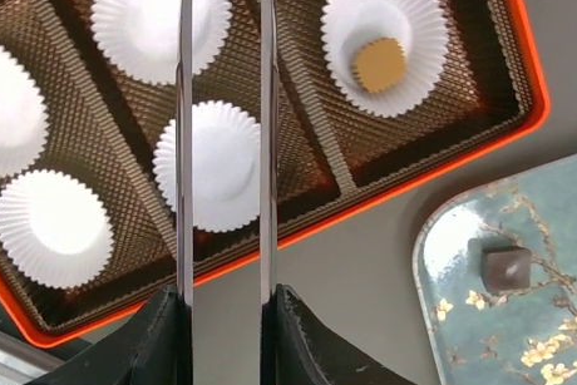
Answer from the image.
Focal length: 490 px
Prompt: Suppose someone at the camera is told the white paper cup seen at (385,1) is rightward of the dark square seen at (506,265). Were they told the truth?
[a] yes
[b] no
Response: b

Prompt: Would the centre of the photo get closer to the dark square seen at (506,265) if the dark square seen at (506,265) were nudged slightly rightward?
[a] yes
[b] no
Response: b

